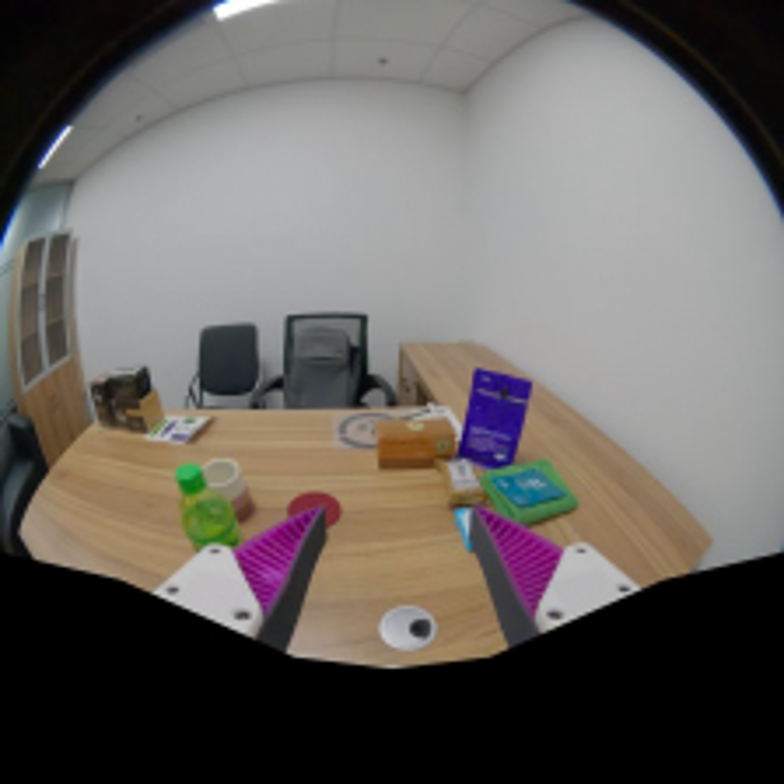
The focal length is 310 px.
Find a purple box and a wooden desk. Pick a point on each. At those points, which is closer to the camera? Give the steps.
Purple box: pixel (498, 414), depth ≈ 57.2 cm
Wooden desk: pixel (351, 579), depth ≈ 35.0 cm
Comparison: 35.0 < 57.2
Closer to the camera: wooden desk
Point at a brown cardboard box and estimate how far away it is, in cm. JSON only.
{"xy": [414, 442], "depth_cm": 56.6}
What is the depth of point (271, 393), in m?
1.689
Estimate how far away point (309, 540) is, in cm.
11.1
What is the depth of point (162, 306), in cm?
147.2
